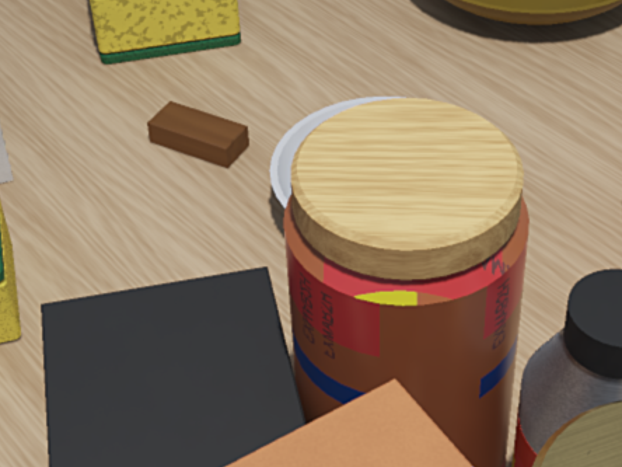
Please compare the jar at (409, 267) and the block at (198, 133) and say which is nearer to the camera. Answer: The jar is closest.
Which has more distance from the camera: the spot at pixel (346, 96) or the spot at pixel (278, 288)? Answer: The spot at pixel (346, 96) is deeper.
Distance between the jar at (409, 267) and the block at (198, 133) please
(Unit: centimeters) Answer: It comes to 26 cm.
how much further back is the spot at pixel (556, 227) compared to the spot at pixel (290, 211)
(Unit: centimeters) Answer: The spot at pixel (556, 227) sits 17 cm further back.
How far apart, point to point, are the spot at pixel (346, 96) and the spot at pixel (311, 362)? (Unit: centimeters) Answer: The distance is about 26 cm.
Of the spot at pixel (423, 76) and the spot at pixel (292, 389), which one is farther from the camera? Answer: That would be the spot at pixel (423, 76).
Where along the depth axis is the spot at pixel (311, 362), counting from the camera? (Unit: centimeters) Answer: It's about 38 cm away.
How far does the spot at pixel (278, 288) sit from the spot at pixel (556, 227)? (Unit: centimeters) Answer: It comes to 12 cm.
